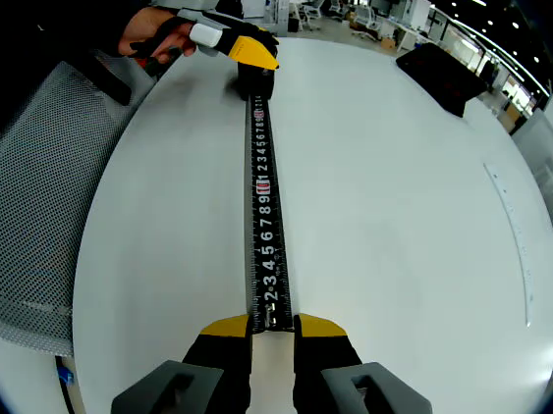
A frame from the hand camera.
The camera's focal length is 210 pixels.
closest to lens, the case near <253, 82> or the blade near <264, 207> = blade
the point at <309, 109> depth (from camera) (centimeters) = 23
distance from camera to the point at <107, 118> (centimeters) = 21
